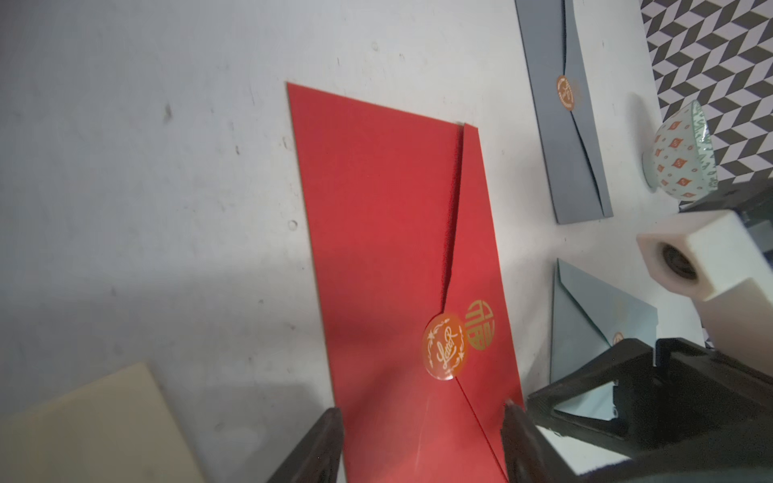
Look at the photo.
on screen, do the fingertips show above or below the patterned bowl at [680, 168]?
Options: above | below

below

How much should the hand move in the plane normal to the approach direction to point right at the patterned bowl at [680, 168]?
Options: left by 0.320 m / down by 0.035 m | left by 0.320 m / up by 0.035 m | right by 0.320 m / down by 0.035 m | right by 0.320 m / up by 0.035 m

right by 0.320 m / up by 0.035 m

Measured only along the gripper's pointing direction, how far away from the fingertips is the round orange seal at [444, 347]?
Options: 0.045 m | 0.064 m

0.045 m

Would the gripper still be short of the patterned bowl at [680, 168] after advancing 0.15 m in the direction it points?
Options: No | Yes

Yes

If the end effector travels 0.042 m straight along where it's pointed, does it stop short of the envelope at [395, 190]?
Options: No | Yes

Yes

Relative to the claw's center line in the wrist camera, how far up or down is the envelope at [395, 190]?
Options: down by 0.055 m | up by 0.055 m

up by 0.055 m

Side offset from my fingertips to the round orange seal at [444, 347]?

right by 0.018 m

